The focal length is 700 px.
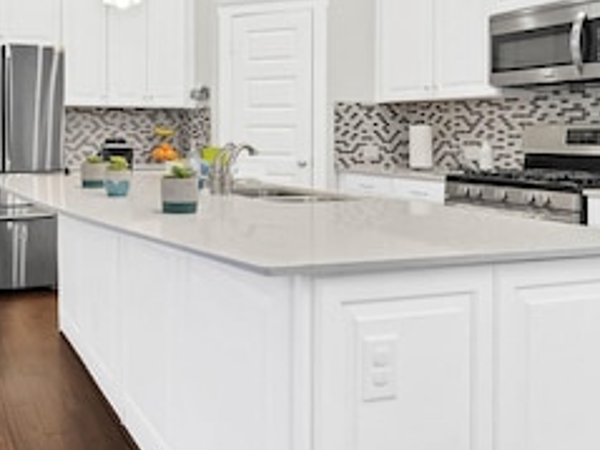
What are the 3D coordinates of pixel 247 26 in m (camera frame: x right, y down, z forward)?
(-0.40, -1.48, 5.18)

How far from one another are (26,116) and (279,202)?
2808mm

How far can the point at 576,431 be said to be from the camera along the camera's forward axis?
73.1 inches

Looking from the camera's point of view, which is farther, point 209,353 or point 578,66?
point 578,66

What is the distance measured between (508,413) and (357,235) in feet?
1.58

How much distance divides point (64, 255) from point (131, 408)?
4.69 feet

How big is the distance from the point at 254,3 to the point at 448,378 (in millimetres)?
4042

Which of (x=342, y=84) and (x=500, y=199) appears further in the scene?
(x=342, y=84)

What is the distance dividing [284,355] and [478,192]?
283 cm

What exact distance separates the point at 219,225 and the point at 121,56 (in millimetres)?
3882

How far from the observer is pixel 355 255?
1.51 m

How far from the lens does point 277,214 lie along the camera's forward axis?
2200mm

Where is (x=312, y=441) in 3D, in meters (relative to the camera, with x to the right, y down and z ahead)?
(0.01, 0.41, 1.49)

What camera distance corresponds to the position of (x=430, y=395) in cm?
164

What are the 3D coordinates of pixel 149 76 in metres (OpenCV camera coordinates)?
(-1.21, -1.19, 5.50)

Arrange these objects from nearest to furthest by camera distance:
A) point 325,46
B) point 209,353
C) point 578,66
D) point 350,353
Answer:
point 350,353, point 209,353, point 578,66, point 325,46

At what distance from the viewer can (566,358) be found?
1.82m

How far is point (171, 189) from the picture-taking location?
210 cm

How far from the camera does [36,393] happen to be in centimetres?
300

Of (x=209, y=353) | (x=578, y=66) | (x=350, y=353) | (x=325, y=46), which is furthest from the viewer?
(x=325, y=46)

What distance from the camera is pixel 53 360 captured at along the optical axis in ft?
11.3

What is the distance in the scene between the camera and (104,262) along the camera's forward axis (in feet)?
9.43

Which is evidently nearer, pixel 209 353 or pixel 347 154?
pixel 209 353
